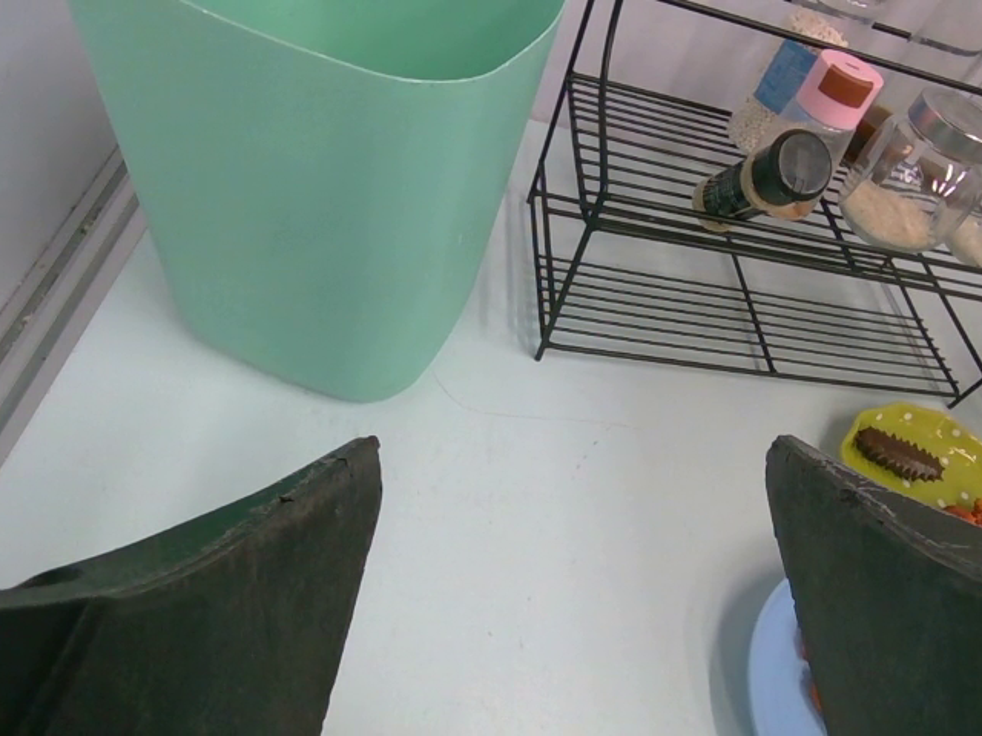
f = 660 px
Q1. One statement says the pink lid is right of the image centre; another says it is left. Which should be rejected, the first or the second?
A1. the second

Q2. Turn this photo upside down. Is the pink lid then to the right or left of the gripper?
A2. left

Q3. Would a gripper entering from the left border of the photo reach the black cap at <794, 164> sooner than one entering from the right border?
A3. no

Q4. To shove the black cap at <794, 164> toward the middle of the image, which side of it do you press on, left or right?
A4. right

